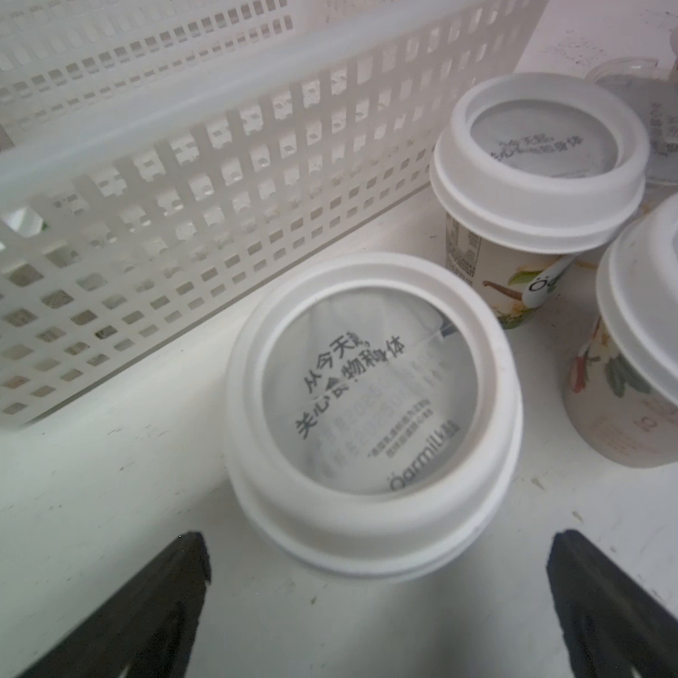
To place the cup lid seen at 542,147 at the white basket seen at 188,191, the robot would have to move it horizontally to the left in the image.
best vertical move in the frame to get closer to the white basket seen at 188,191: up
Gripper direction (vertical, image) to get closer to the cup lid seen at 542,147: up.
